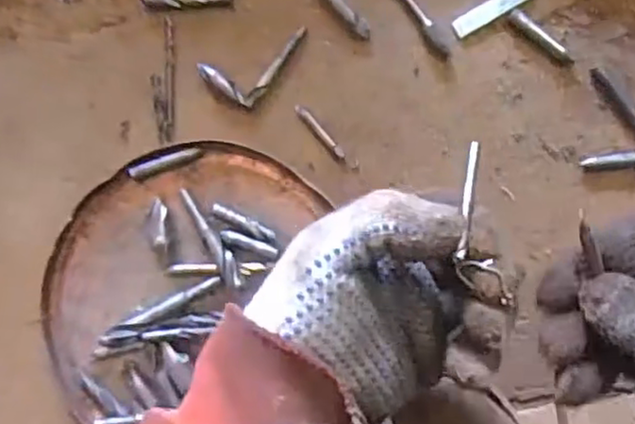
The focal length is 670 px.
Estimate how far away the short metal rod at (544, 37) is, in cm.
43.6
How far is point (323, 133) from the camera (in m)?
0.43
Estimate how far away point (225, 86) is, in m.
0.43
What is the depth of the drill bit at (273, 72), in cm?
44.0
